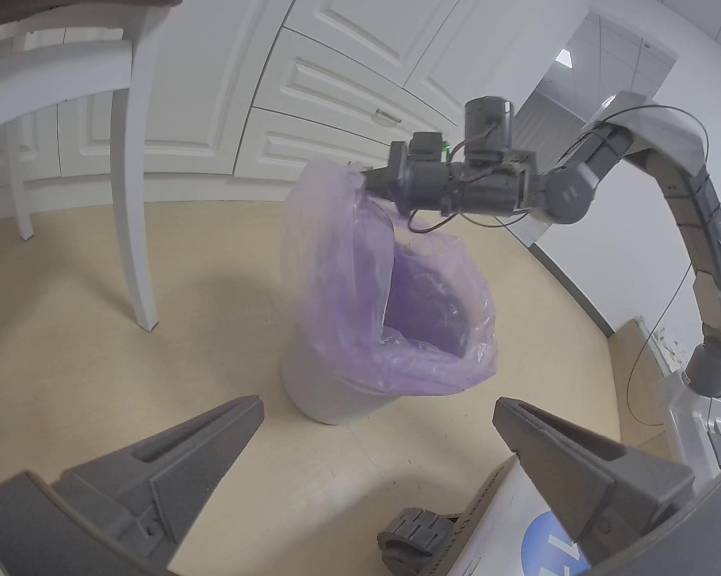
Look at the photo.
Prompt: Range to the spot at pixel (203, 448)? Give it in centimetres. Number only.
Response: 6.0

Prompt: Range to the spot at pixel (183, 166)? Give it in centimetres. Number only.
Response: 48.1

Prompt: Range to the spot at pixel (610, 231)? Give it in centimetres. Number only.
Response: 150.1

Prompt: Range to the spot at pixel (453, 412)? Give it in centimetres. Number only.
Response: 50.8

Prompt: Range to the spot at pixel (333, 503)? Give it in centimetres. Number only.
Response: 30.2

